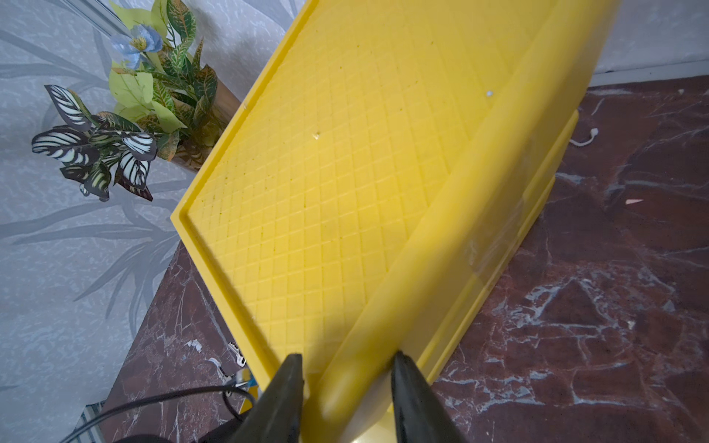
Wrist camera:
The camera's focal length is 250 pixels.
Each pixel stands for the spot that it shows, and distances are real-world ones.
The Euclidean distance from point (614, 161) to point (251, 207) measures thirty-five centimetres.
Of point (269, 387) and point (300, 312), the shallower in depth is point (269, 387).
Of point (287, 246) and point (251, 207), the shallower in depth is point (287, 246).
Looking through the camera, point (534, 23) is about ten centimetres away.
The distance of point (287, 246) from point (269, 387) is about seven centimetres.
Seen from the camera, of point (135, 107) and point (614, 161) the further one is point (135, 107).
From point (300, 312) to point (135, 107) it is forty-nine centimetres.
